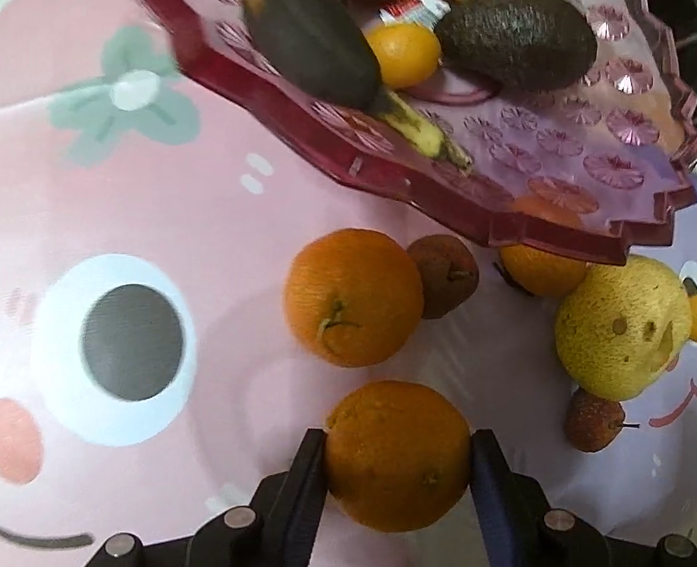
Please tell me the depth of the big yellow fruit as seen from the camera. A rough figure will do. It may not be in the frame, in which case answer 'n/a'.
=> 0.13 metres
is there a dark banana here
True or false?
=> true
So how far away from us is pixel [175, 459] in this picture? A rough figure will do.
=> 0.13 metres
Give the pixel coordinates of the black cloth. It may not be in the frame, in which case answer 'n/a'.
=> n/a
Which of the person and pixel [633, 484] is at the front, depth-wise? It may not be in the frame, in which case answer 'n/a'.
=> n/a
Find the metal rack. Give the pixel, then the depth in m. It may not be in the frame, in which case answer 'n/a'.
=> n/a
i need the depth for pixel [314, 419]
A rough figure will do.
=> 0.15 metres
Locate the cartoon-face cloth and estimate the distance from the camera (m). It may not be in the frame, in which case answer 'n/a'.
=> [127, 454], 0.13 metres
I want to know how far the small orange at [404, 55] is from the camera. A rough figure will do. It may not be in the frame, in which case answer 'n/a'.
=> 0.15 metres
